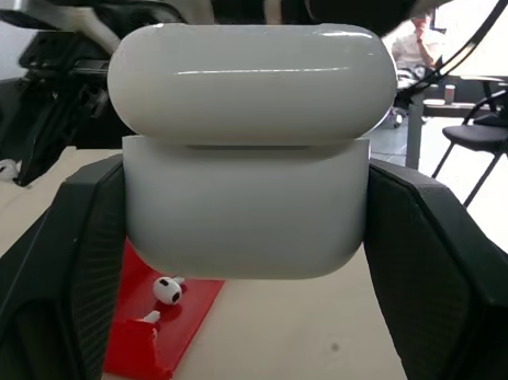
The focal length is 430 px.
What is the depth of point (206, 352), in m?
0.276
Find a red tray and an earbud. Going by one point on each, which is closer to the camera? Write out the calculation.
Red tray: pixel (144, 352), depth ≈ 23.2 cm
Earbud: pixel (166, 288), depth ≈ 29.3 cm
Compare the depths: 23.2 < 29.3
Closer to the camera: red tray
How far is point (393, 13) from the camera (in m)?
0.293
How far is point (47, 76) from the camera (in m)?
0.244
